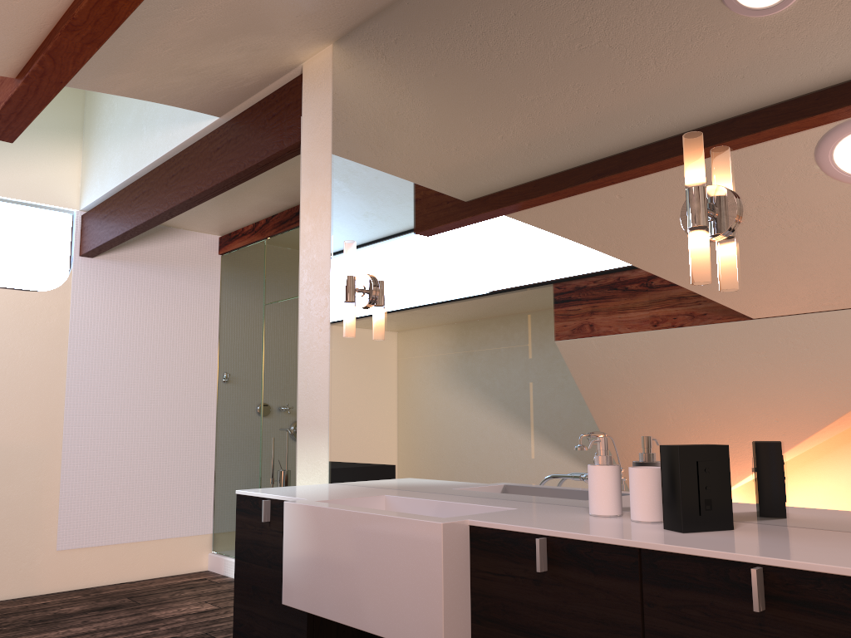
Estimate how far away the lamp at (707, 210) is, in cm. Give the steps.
Endpoints: (703, 132), (697, 285)
Real size ~ 32.9 cm
Apparent size = sqrt((703 - 697)**2 + (285 - 132)**2) = 153 px
Focal length ~ 740 px
Distance = focal length * real size / apparent size = 740 * 32.9 / 153 = 159.1 cm
